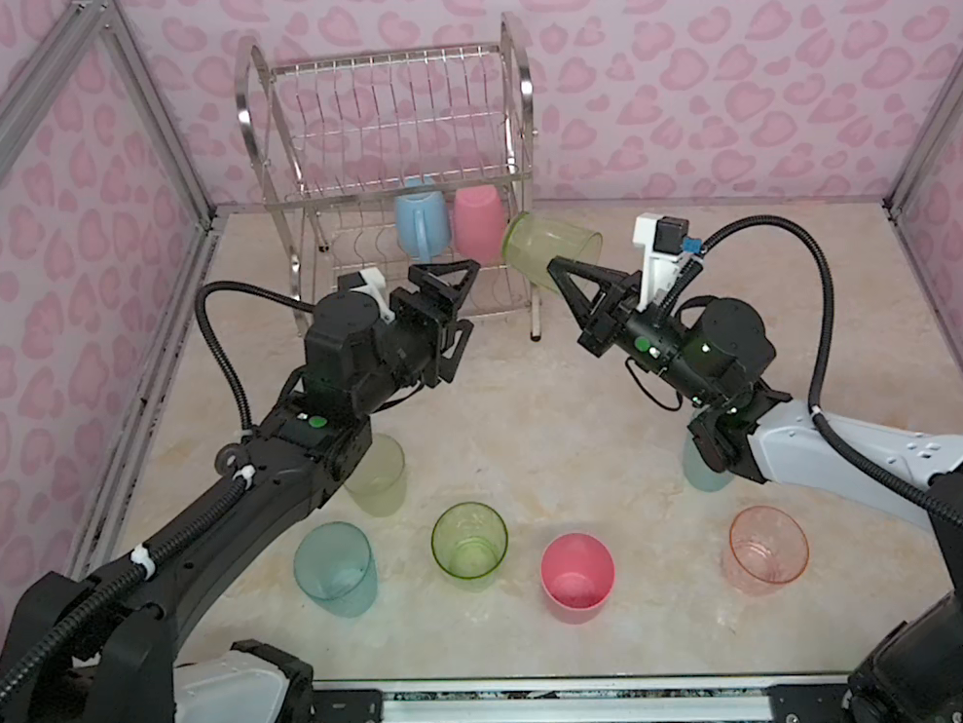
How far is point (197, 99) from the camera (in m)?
1.09
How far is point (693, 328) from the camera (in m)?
0.65
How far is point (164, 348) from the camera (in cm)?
110.5
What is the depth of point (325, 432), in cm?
61.2
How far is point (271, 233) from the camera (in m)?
0.92
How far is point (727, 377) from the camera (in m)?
0.64
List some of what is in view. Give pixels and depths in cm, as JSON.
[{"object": "clear peach plastic cup", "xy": [765, 549], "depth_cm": 85.8}, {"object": "chrome wire dish rack", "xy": [428, 127], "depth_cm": 117.3}]
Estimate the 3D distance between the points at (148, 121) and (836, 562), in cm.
110.7
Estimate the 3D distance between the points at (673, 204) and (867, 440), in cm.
73.5
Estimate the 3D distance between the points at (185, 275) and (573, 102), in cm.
68.9
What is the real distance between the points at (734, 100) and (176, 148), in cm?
86.9
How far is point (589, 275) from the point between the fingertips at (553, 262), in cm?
4.7
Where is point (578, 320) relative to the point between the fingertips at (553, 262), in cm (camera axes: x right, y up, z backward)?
2.5, -5.9, 1.9
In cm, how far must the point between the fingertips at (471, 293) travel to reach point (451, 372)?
9.1
